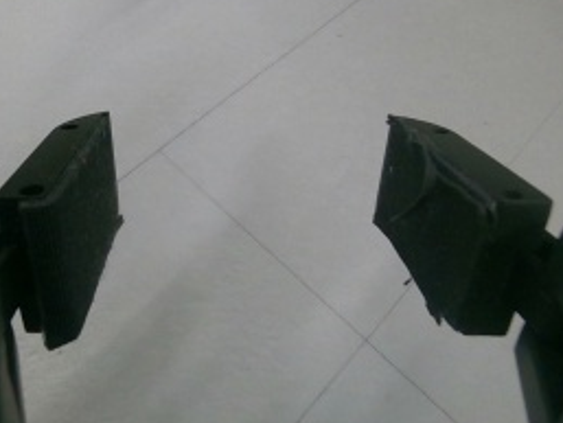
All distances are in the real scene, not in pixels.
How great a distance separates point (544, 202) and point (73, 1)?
0.192 metres

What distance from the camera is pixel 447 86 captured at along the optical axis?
197mm

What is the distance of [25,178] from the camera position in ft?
0.253

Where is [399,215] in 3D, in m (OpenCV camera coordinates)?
(0.025, 0.001, 0.109)

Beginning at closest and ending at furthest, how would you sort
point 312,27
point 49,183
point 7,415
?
point 7,415
point 49,183
point 312,27

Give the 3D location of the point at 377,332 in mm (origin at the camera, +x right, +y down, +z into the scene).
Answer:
(28, 35, 146)

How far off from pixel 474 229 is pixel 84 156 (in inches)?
2.78

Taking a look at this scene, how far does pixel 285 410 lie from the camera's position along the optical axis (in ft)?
0.431

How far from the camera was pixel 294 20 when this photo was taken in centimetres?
20.2

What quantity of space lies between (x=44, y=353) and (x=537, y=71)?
21.4 cm

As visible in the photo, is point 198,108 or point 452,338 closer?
point 452,338

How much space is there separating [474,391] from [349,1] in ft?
0.530

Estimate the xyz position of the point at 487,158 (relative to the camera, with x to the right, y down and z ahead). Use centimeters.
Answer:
(3.8, -1.0, 9.4)

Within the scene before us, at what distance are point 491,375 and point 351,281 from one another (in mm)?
46

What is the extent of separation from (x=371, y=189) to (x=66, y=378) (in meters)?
0.113

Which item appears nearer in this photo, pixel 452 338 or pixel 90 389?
pixel 90 389

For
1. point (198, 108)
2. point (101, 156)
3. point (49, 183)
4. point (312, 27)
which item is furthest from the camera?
point (312, 27)

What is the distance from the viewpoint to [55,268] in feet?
0.253

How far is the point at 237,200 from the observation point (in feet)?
0.521

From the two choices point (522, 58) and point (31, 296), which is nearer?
point (31, 296)

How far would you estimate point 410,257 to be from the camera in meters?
0.106

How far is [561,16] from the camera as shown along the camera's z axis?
22.8cm

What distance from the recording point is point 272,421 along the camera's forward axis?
0.130m
